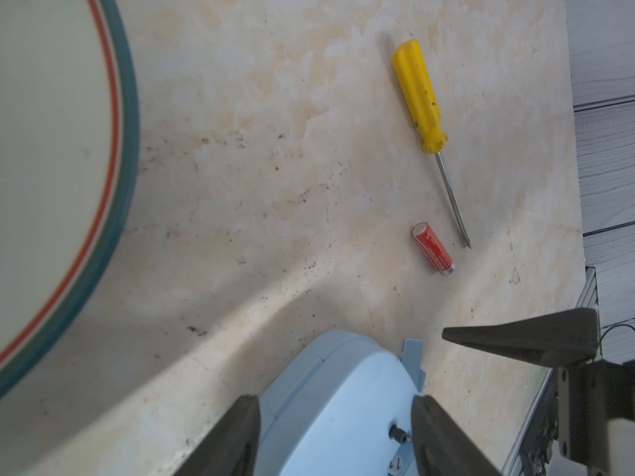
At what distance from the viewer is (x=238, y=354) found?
0.403 ft

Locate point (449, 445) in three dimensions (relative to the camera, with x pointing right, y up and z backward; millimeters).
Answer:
(34, -49, -64)

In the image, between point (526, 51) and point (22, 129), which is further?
point (526, 51)

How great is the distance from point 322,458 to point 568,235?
1.717 feet

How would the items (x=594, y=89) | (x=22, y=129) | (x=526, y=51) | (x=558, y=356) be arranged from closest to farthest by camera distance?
(x=22, y=129), (x=558, y=356), (x=526, y=51), (x=594, y=89)

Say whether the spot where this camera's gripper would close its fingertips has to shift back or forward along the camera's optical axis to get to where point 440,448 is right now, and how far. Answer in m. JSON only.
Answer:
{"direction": "back", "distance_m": 0.028}

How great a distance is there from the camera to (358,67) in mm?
163

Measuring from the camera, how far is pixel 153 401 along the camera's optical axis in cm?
10.4

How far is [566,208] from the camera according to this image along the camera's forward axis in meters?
0.408

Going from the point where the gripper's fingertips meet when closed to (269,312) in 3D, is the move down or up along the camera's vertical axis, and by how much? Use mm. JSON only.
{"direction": "up", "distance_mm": 20}

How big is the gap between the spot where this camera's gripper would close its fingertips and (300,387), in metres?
0.026

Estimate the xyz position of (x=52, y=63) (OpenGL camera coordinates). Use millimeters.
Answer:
(-78, 48, -85)

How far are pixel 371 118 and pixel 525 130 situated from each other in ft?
0.853

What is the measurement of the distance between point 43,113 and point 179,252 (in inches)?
2.11

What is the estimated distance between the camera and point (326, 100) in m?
0.150

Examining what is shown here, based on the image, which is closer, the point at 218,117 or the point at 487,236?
the point at 218,117

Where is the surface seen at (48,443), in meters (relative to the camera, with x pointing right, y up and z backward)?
(-0.089, -0.064, -0.088)

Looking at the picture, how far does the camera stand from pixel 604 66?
1.320ft

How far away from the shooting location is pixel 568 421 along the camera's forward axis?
0.473 ft

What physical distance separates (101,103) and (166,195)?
0.105 feet

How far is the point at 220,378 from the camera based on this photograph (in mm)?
118

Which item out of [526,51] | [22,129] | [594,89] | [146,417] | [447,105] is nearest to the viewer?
[22,129]

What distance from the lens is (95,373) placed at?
9.5cm

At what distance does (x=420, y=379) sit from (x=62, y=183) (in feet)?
0.707

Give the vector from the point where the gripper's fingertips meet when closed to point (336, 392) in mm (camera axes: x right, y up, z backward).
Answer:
(4, -5, -15)

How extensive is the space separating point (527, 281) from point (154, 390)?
1.290ft

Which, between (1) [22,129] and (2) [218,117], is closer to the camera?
(1) [22,129]
